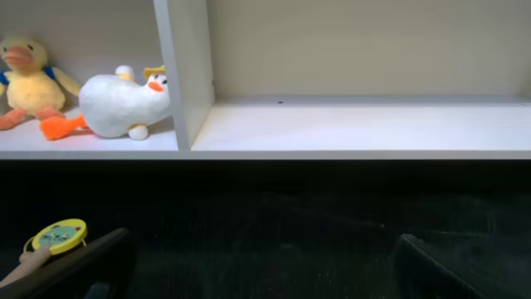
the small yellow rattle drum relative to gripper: left by 22 cm, down by 14 cm and forward by 14 cm
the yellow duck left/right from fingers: left by 33 cm
